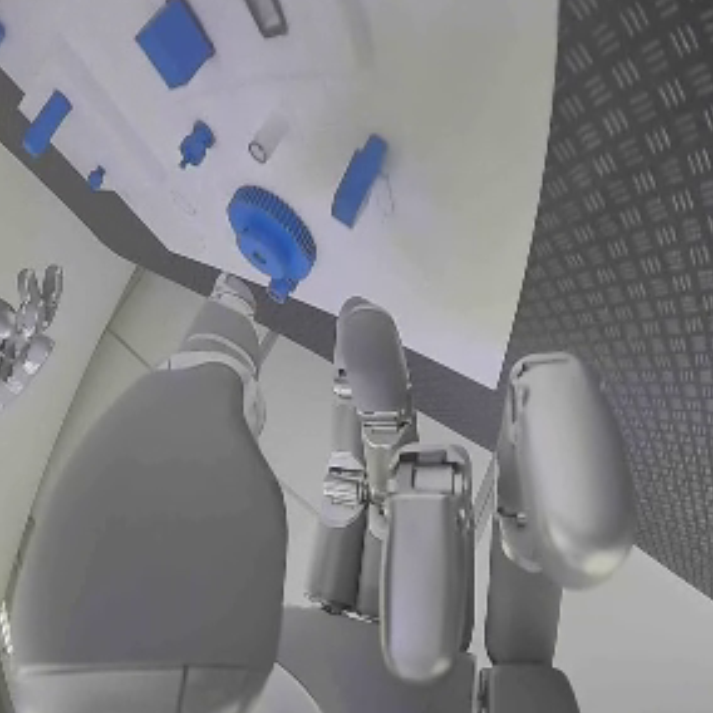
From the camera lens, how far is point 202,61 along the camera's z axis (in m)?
0.096

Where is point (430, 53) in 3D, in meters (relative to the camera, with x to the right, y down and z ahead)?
(0.023, -0.067, 0.082)

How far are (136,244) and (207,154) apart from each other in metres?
0.426

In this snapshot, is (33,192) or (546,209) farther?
(33,192)

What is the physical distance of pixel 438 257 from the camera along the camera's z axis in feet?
0.501

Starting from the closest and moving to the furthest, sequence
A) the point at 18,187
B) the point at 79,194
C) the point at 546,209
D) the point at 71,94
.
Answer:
1. the point at 546,209
2. the point at 71,94
3. the point at 79,194
4. the point at 18,187

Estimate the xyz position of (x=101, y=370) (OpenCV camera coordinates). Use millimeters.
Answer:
(-1254, 20, 1370)

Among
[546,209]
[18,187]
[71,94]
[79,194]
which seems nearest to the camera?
[546,209]

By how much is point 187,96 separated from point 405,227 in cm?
11.2

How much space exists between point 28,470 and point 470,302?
160.9 centimetres

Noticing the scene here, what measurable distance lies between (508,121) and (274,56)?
2.88 inches

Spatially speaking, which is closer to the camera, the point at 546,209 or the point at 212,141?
the point at 546,209

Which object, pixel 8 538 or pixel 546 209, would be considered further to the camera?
pixel 8 538

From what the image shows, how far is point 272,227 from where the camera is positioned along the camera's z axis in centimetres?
18.3

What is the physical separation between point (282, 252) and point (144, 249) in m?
0.439

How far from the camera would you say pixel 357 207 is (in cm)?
11.7

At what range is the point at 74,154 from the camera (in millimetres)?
220

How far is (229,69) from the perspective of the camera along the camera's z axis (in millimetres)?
106

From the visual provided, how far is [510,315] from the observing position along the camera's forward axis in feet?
0.505

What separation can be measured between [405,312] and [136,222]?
1.236 ft

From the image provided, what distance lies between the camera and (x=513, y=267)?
13.1cm

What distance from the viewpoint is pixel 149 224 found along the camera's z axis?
333 millimetres

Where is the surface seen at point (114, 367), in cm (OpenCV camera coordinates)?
(-115.4, 1.3, 135.5)
